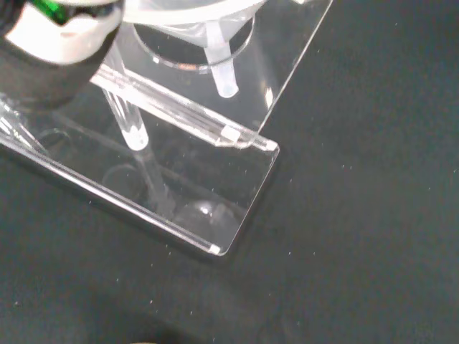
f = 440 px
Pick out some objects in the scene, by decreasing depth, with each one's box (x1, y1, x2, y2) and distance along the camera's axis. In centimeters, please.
- clear plastic tube: [0, 100, 48, 156], 34.2 cm
- clear plastic tube: [103, 43, 148, 151], 33.0 cm

